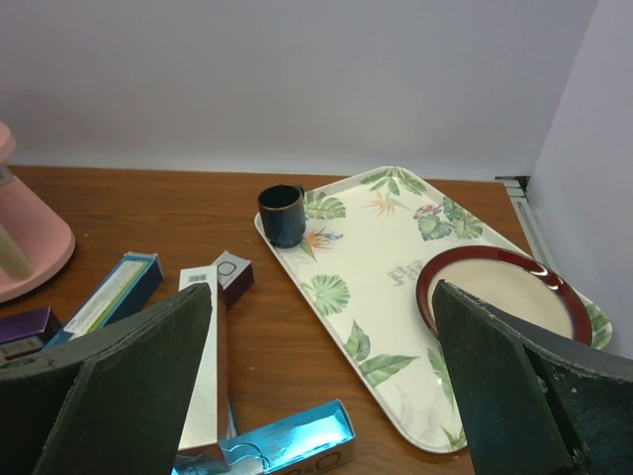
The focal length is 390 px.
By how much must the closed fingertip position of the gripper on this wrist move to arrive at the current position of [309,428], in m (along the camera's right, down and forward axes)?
(-0.012, 0.149, 0.199)

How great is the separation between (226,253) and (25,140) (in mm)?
602

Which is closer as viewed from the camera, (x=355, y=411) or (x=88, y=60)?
(x=355, y=411)

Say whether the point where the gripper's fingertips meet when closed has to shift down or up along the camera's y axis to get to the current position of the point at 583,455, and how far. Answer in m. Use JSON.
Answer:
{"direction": "down", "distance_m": 0.018}

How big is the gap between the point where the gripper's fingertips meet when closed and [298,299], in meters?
0.38

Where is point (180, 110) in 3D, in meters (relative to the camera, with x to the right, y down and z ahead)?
(-0.269, -0.249, 0.724)

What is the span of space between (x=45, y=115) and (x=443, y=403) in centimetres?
87.0

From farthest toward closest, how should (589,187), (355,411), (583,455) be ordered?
(589,187) > (355,411) > (583,455)

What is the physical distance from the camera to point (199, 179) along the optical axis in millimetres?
752

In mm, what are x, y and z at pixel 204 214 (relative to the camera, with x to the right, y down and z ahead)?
(-207, -51, 670)

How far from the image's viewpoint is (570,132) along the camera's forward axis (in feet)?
1.99

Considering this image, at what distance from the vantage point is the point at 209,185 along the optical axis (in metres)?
0.73

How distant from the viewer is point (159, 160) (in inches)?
31.66

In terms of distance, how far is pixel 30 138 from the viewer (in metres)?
0.80

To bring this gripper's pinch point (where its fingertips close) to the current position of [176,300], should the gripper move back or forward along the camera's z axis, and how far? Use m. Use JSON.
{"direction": "back", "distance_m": 0.026}

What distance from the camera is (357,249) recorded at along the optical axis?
0.58 meters

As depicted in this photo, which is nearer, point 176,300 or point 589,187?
point 176,300

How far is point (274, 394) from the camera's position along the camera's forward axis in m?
0.42

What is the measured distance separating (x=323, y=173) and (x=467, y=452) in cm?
55.2

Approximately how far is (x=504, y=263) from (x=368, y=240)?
0.20 meters

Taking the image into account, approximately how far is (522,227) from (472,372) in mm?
605

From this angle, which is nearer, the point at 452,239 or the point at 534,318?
the point at 534,318

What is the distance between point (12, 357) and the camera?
1.465 ft

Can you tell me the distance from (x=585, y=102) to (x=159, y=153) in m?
0.76

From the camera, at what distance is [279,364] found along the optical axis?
44.9cm

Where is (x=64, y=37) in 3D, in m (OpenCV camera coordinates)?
(-0.443, -0.352, 0.655)

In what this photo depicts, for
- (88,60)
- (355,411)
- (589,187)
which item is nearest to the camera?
(355,411)
